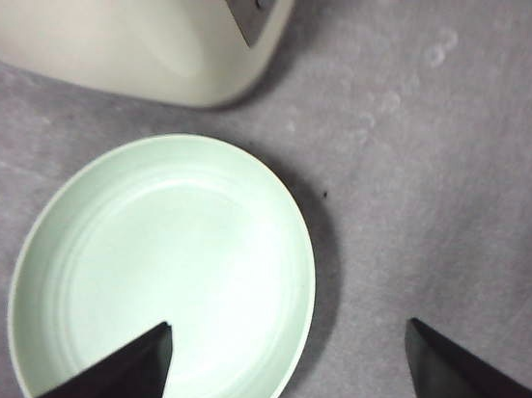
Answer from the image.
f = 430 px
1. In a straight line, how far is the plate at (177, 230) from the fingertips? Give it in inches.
7.5
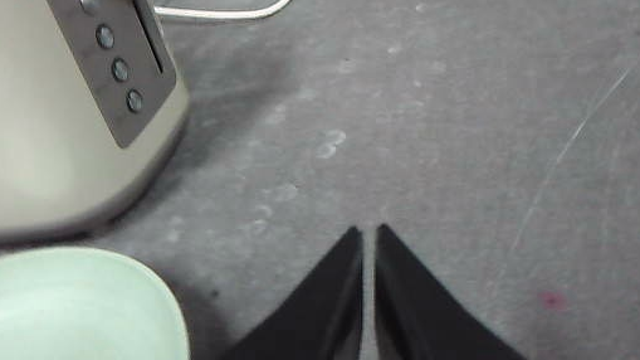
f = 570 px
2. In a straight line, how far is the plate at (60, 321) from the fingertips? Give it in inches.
9.1
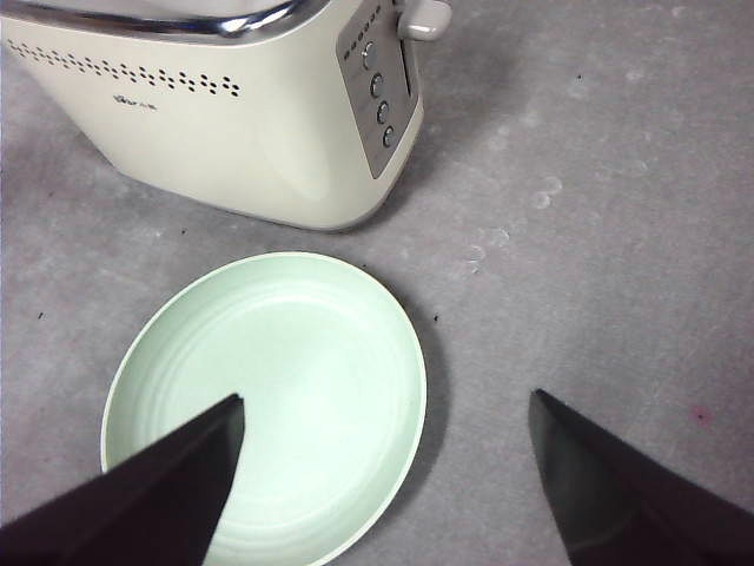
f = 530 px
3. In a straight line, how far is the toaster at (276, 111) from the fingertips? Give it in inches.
8.2
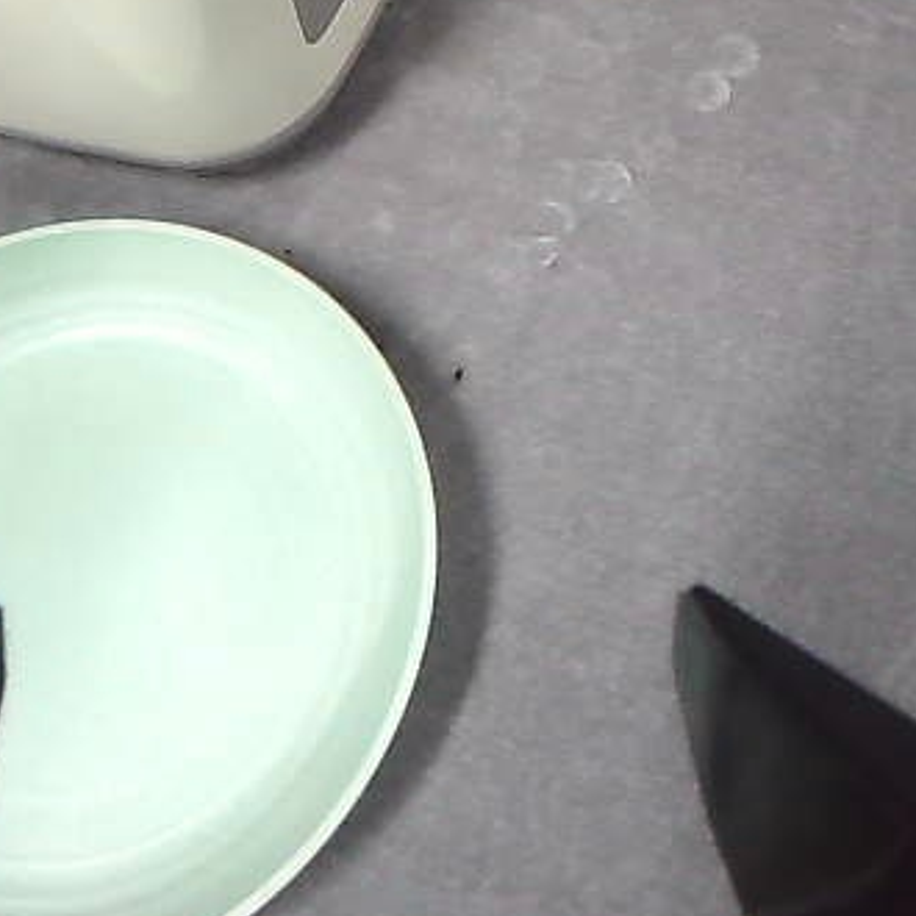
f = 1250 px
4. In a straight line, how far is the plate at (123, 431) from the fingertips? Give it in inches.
9.5
